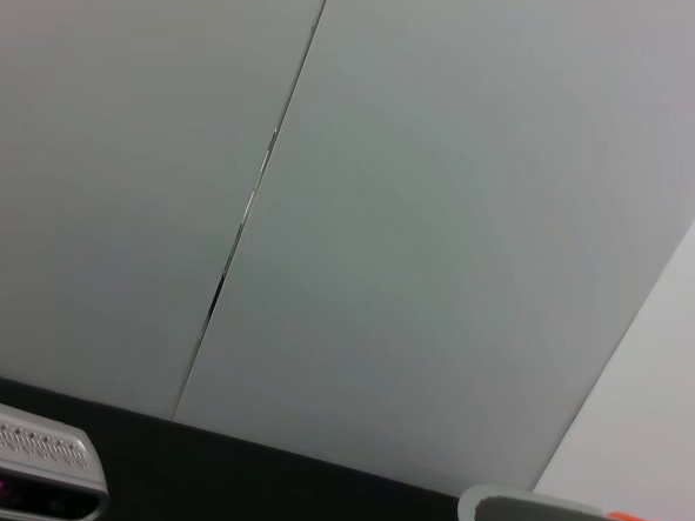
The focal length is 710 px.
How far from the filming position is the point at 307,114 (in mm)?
603

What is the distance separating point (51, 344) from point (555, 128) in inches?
19.51

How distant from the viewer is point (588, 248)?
2.338ft

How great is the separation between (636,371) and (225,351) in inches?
16.55

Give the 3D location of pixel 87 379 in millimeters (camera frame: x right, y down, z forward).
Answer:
(-241, 110, 673)

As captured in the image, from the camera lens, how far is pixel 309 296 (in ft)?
2.228

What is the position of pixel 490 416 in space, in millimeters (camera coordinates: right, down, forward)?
(158, 172, 784)

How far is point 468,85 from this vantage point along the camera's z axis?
617 millimetres

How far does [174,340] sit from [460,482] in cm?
37.0

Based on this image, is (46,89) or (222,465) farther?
(222,465)

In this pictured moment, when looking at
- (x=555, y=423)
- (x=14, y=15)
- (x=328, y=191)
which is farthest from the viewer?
(x=555, y=423)

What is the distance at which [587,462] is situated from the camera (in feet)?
2.529

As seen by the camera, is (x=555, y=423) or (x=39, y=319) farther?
(x=555, y=423)

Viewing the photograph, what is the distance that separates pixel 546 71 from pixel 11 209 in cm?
46.6

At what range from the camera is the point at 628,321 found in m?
0.760

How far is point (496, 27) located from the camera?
0.598 m

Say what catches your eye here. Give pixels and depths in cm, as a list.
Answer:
- white wall [393,206]: 65.4 cm

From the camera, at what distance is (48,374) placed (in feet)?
2.177
